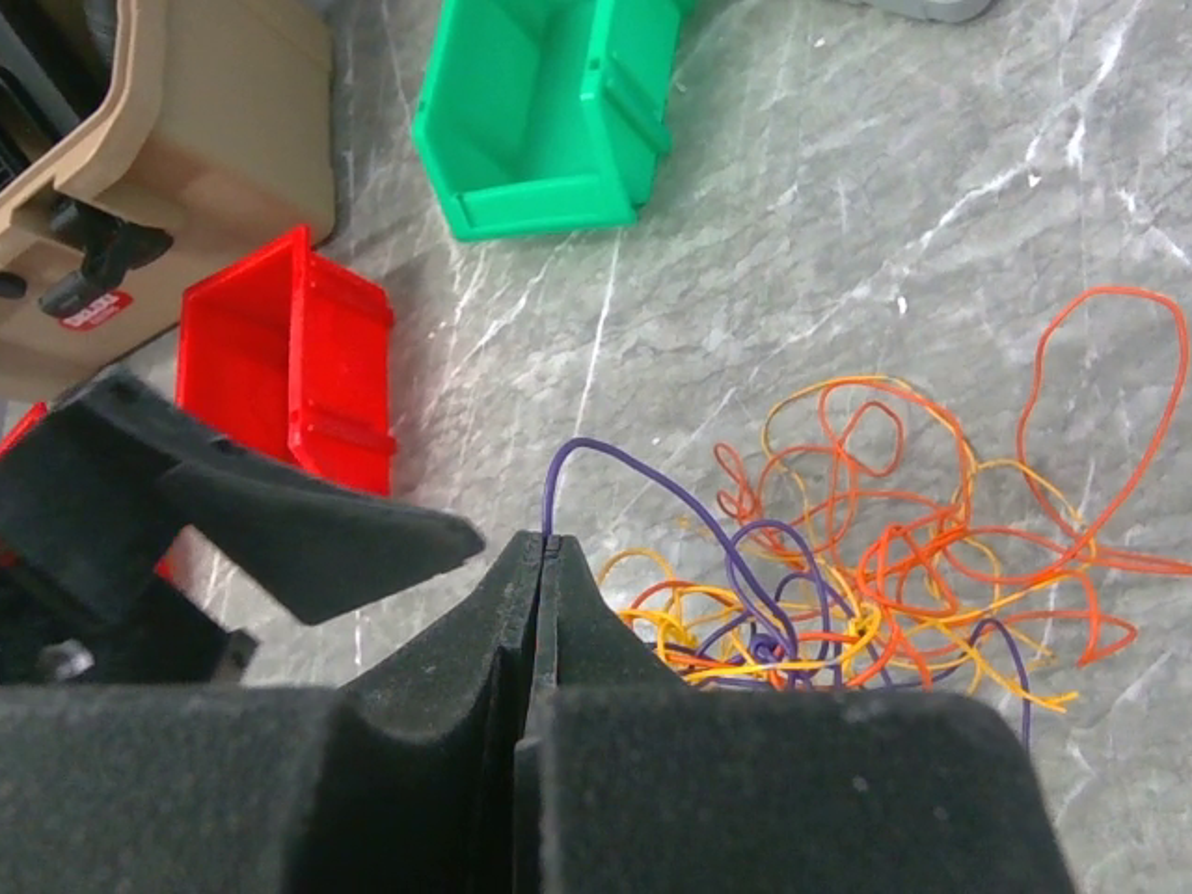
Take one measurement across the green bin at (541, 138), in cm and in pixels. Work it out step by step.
Physical size ≈ 13.4 cm
Edges: (416, 120), (663, 120)
Size in the image = 663 - 416 = 247 px
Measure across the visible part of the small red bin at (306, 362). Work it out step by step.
Physical size ≈ 13.4 cm
Edges: (179, 351), (385, 363)
Size in the image = sqrt((385 - 179)^2 + (363 - 351)^2) = 206 px
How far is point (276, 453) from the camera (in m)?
0.551
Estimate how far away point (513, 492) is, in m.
0.447
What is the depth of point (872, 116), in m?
0.383
